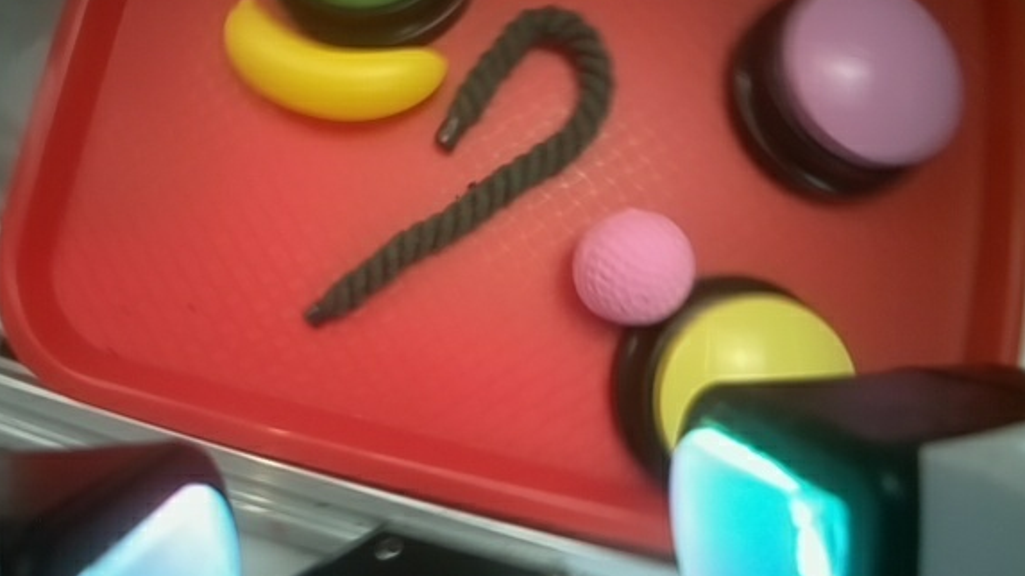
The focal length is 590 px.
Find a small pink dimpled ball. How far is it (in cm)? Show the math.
Position in the image: (634, 265)
Edges: (571, 267), (694, 267)
Apparent span = 694 - 571 = 123 px
True span ≈ 4.2 cm
Distance from the camera = focal length × true span / apparent span = 590 × 4.2 / 123 = 20.1 cm
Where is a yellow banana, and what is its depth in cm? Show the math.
Position in the image: (328, 74)
Edges: (224, 37), (426, 99)
Apparent span = √((426 - 224)² + (99 - 37)²) = 211 px
True span ≈ 7.9 cm
Distance from the camera = focal length × true span / apparent span = 590 × 7.9 / 211 = 22.1 cm
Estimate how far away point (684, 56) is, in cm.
23.7
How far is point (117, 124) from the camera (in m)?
0.235
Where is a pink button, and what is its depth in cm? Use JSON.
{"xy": [857, 81], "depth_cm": 20.2}
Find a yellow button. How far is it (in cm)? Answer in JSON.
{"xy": [741, 356], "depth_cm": 19.5}
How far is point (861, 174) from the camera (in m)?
0.210
